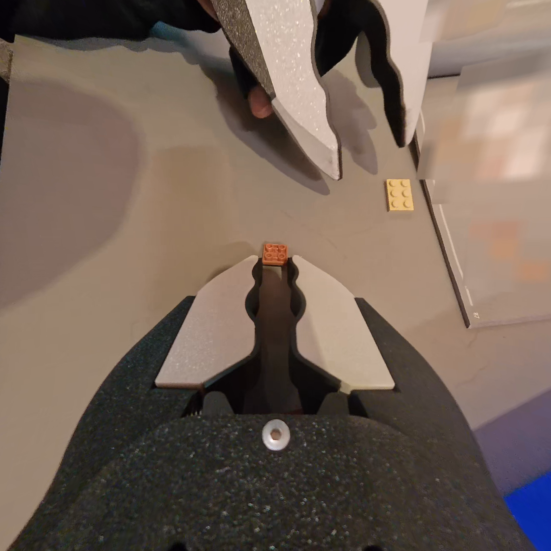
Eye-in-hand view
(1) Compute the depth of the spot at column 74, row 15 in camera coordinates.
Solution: The depth is 18.6 cm.
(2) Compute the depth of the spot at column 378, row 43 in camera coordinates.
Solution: The depth is 11.2 cm.
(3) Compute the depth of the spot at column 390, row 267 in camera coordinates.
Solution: The depth is 15.1 cm.
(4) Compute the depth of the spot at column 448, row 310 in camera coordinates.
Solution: The depth is 14.4 cm.
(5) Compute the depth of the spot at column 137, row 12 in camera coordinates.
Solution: The depth is 18.1 cm.
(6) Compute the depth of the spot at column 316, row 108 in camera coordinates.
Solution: The depth is 11.8 cm.
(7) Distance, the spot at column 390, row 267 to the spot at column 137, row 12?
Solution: ~27.4 cm
